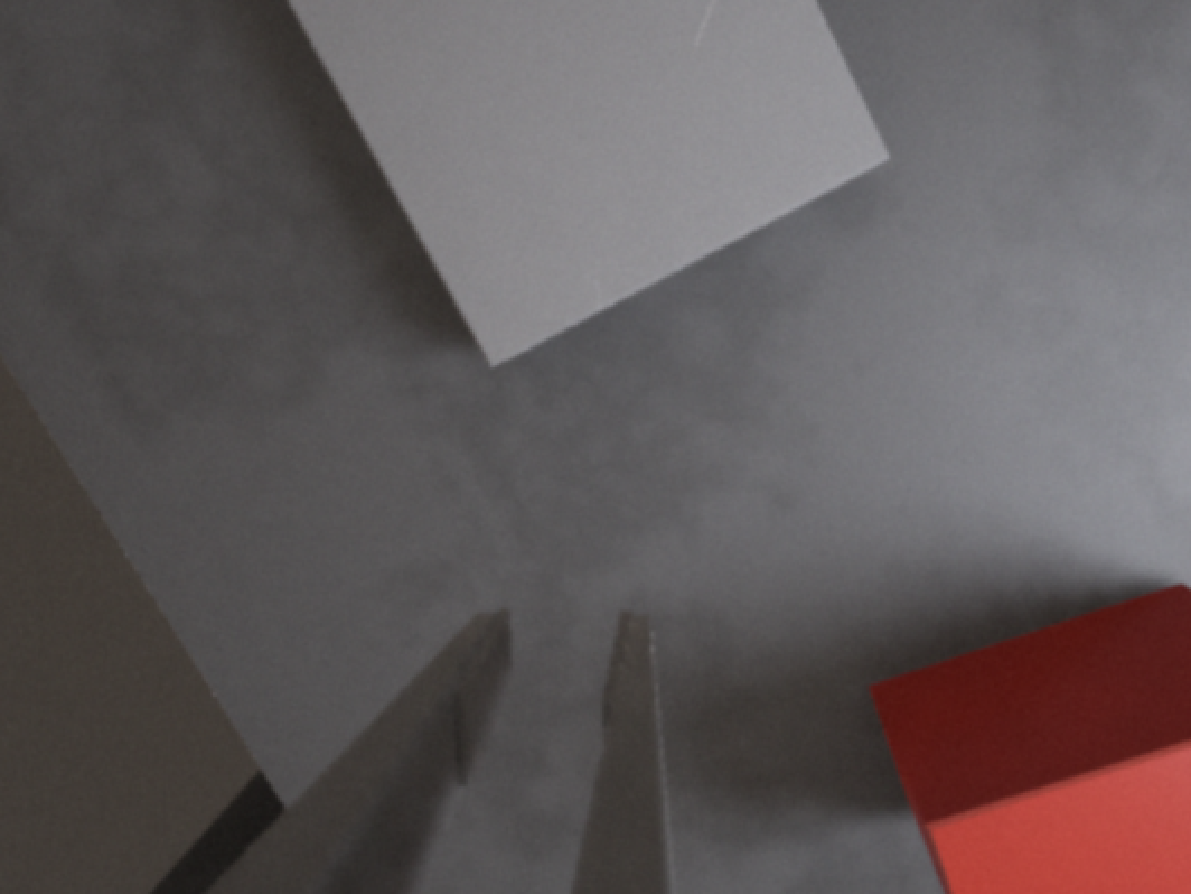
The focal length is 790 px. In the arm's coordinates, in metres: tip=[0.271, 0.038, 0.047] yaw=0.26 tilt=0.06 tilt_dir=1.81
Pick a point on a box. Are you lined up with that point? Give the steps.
Box: at (560, 57)
Spot straight below the gripper: (634, 458)
Offset right in the image ≈ -0.015 m
Offset up in the image ≈ 0.097 m
Image right, in the arm's axes = (cos(yaw), sin(yaw)) = (cos(0.26), sin(0.26)) = (0.966, 0.257)
Image up, in the arm's axes = (-sin(yaw), cos(yaw)) = (-0.257, 0.966)
Move = offset right × image right + offset up × image up = -0.015 × (0.966, 0.257) + 0.097 × (-0.257, 0.966) = (-0.039, 0.090) m
Goal = tip + move = (0.271, 0.038) + (-0.039, 0.090) = (0.232, 0.128) m
Distance to move = √((-0.039)² + 0.090²) = 0.098 m
Lined up (within 0.02 m)? 0.098 ≥ 0.02, so no
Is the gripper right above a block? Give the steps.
Block: at (1133, 769)
Spot straight below the gripper: (634, 458)
Offset right in the image ≈ 0.106 m
Offset up in the image ≈ -0.049 m
Image right, in the arm's axes = (cos(yaw), sin(yaw)) = (cos(0.26), sin(0.26)) = (0.966, 0.257)
Image up, in the arm's axes = (-sin(yaw), cos(yaw)) = (-0.257, 0.966)
Move = offset right × image right + offset up × image up = 0.106 × (0.966, 0.257) + (-0.049) × (-0.257, 0.966) = (0.115, -0.020) m
Goal = tip + move = (0.271, 0.038) + (0.115, -0.020) = (0.386, 0.018) m
Distance to move = √(0.115² + (-0.020)²) = 0.117 m
Lined up (within 0.02 m)? 0.117 ≥ 0.02, so no
